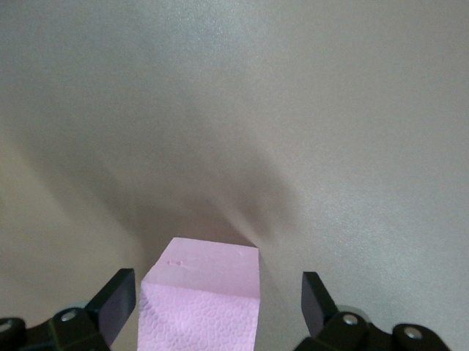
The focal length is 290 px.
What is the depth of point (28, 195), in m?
0.204
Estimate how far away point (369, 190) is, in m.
0.185
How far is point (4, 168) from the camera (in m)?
0.202
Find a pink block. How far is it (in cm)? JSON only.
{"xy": [201, 294], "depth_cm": 13.2}
